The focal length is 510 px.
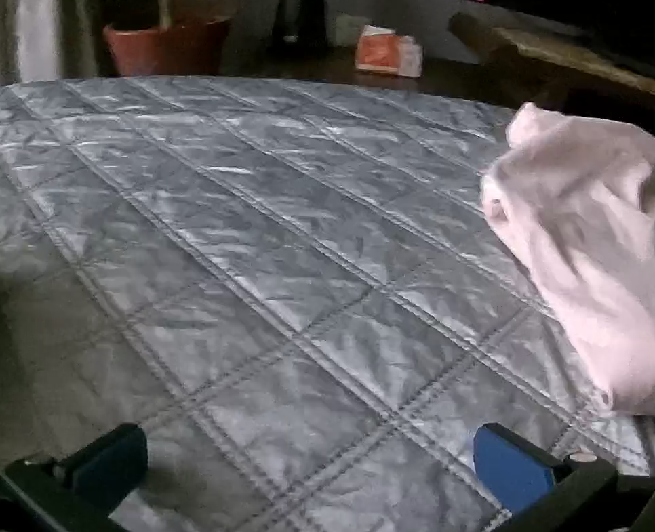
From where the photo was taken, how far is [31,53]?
952mm

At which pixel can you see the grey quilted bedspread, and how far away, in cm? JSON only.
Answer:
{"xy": [249, 270], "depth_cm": 25.5}

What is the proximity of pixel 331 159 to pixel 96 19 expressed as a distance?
39.87 inches

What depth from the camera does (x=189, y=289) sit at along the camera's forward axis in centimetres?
23.9

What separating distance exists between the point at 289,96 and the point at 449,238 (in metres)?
0.246

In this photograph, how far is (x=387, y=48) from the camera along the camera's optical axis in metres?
1.108

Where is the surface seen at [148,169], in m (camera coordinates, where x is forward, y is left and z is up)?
(0.334, 0.123, 0.068)

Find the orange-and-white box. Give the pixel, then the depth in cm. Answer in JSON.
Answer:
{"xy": [388, 56], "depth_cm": 111.0}

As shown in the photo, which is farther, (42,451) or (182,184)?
(182,184)

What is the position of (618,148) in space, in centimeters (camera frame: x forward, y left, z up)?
(31.0, -20.4, 8.7)

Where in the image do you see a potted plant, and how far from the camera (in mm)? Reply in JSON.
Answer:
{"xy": [167, 45], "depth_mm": 940}

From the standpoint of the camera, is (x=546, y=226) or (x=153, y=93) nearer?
(x=546, y=226)

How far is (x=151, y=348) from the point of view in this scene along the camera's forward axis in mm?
207

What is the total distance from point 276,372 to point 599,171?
255mm

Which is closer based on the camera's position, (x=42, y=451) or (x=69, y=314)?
(x=42, y=451)

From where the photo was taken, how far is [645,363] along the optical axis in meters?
0.174

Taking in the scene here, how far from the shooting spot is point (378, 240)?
286 millimetres

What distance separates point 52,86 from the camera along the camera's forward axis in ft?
1.590

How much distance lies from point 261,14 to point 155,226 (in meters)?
1.236

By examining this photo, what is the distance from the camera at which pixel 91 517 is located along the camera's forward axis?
75mm
